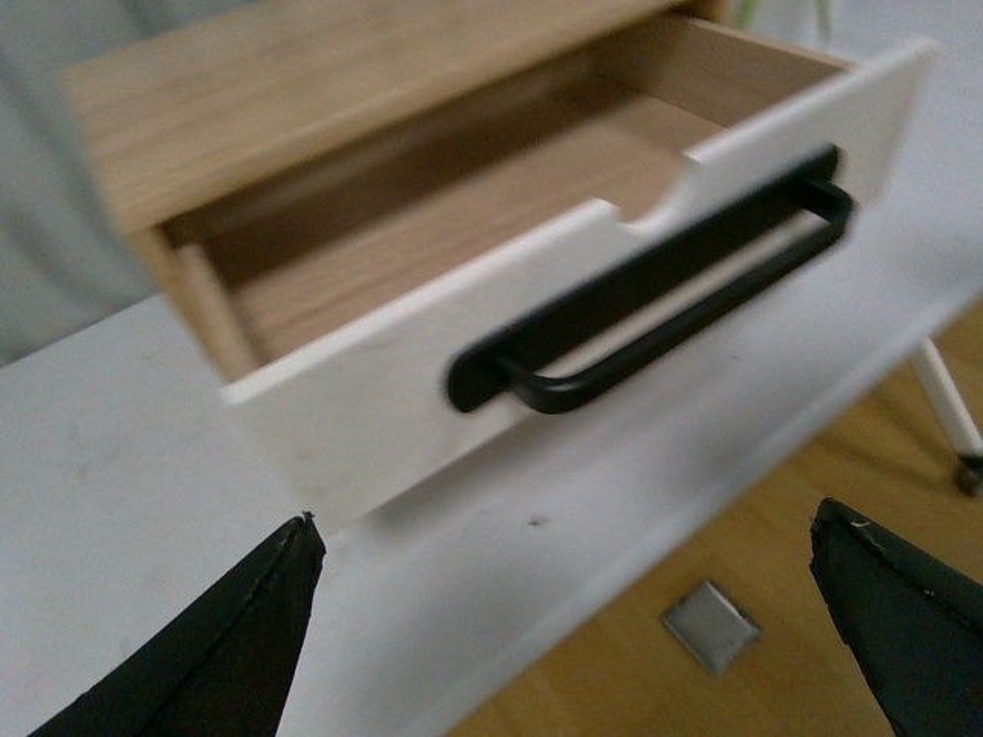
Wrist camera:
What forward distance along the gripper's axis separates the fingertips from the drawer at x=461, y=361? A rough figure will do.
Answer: approximately 4 inches
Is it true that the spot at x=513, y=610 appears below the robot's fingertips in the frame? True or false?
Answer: true
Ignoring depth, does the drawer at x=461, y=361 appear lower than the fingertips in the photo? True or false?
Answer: false
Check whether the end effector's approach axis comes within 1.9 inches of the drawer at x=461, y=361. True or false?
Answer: true
